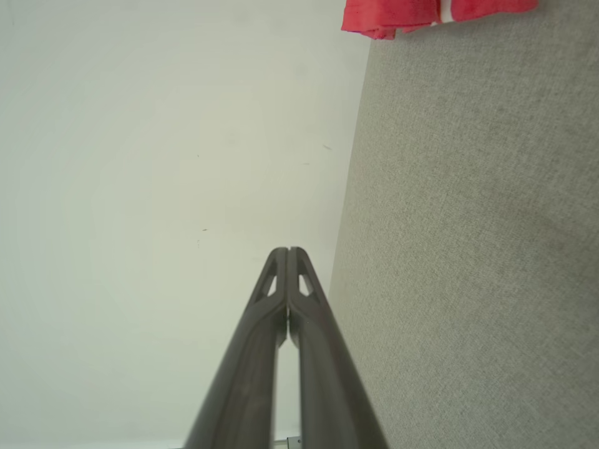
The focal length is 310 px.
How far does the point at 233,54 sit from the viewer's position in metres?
0.46

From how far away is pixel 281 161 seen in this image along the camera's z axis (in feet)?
1.76

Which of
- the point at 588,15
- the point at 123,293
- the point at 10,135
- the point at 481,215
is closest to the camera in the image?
the point at 588,15

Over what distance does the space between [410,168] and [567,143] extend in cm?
12.3

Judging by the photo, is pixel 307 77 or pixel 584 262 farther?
pixel 307 77

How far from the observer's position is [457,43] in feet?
0.61

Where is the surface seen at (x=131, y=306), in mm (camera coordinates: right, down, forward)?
(-337, 164, 609)

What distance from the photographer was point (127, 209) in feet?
1.74

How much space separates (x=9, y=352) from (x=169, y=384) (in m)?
0.34

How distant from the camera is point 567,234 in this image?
120 millimetres

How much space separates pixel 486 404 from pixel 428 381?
0.06m

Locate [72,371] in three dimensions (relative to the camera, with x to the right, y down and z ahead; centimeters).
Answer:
(-50.0, 32.5, 65.6)

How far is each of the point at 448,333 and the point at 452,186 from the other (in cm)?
9.1

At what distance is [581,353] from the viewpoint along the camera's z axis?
116 mm

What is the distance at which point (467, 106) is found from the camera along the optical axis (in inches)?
6.91

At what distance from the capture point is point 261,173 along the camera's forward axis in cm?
54.0

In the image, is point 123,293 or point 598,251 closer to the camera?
point 598,251

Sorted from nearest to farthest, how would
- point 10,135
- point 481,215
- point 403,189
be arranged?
point 481,215 → point 403,189 → point 10,135

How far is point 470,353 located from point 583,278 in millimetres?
80

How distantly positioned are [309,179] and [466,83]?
391mm

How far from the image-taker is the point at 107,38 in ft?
1.38

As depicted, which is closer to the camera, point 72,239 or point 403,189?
point 403,189

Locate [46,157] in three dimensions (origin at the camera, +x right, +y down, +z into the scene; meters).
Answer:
(-0.403, -0.107, 0.474)
